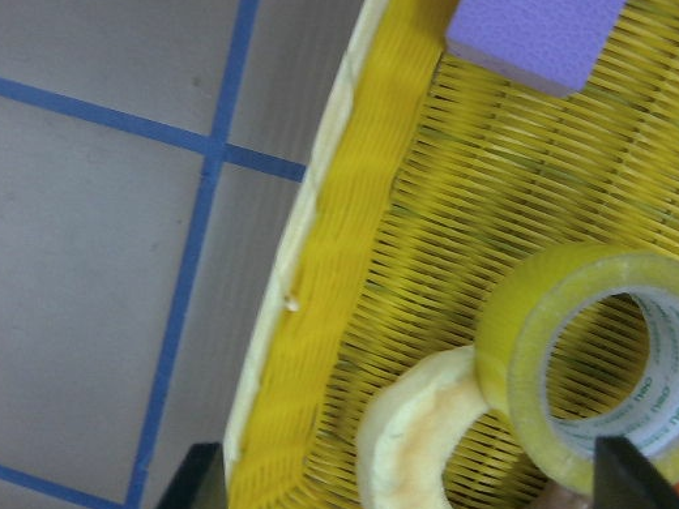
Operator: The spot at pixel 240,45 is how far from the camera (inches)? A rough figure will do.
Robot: Its depth is about 13 inches.
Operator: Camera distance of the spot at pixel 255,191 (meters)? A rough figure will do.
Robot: Depth: 0.34 meters.
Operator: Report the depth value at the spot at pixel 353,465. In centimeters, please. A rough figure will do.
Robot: Estimated at 35 centimeters.
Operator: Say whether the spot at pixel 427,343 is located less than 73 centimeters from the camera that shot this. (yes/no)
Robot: yes
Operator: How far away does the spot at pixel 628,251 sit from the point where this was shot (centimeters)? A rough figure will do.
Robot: I'd estimate 26 centimeters.
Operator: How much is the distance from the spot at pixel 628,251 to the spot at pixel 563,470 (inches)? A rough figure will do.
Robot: Roughly 4 inches in a straight line.
